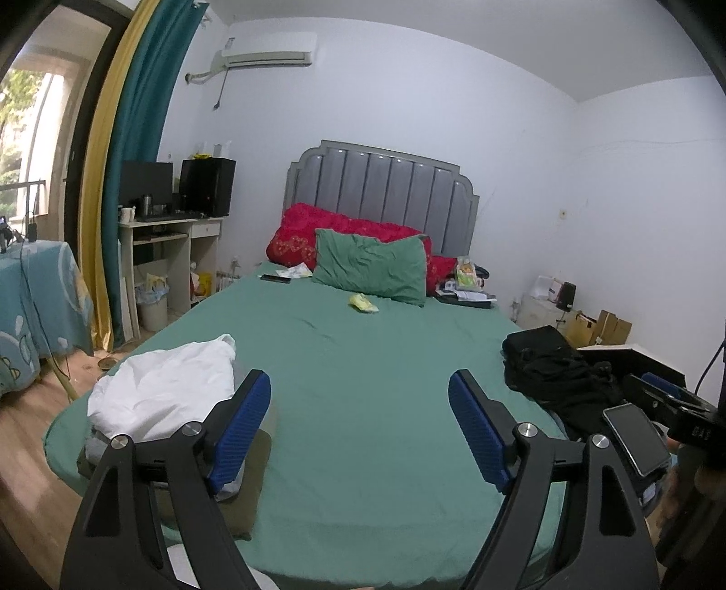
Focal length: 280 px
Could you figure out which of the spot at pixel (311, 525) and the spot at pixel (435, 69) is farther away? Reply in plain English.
Looks like the spot at pixel (435, 69).
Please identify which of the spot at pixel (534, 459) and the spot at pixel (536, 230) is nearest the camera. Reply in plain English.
Should be the spot at pixel (534, 459).
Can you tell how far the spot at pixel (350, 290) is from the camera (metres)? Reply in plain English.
Somewhere near 1.40 m.
